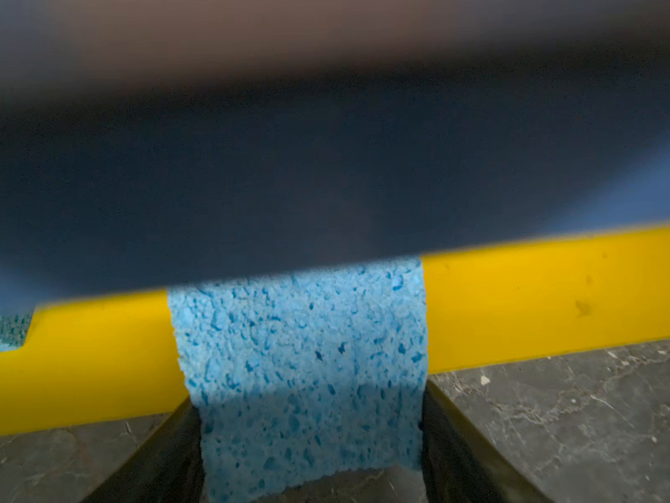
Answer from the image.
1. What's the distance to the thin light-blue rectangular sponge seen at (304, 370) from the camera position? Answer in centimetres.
7.6 cm
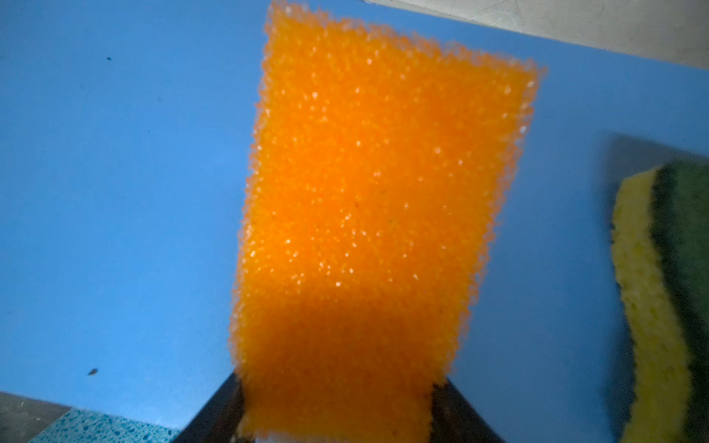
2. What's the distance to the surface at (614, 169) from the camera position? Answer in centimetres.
11.8 cm
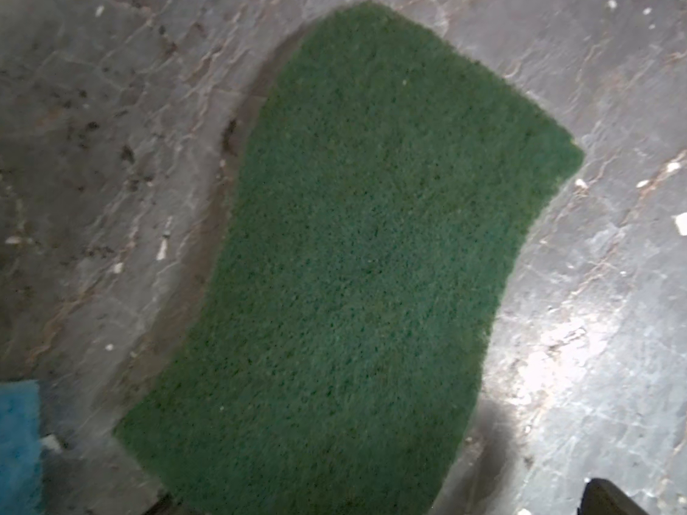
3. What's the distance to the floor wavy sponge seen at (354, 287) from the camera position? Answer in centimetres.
11.0 cm
